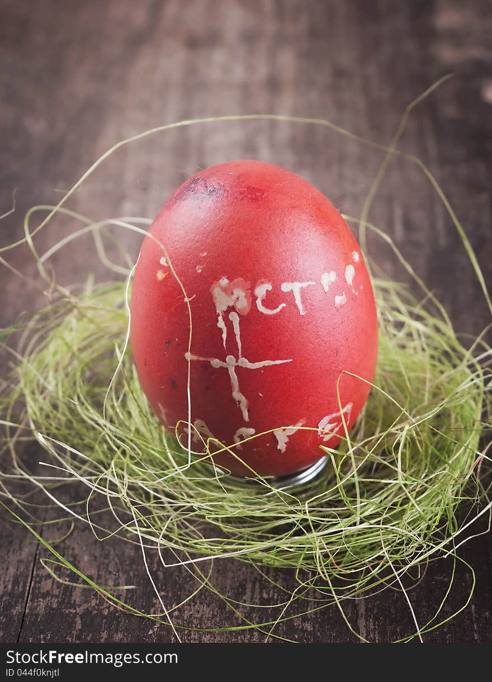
i need the depth for the painted egg at (253, 319) Answer: about 20cm
Quick one: depth of the point at (128, 581)? Answer: about 21cm
Depth estimate for the point at (235, 395), please. Answer: about 20cm
Straight-line distance, the point at (431, 516) to the painted egg at (253, 319)? Answer: about 5cm
Find the depth of the point at (431, 516). Answer: about 22cm
Checking: how far is the point at (359, 302) from my camera right now? Answer: about 21cm
What's the as-the-crow-flies distance from the point at (359, 302) to the point at (235, 395)? Answer: about 3cm
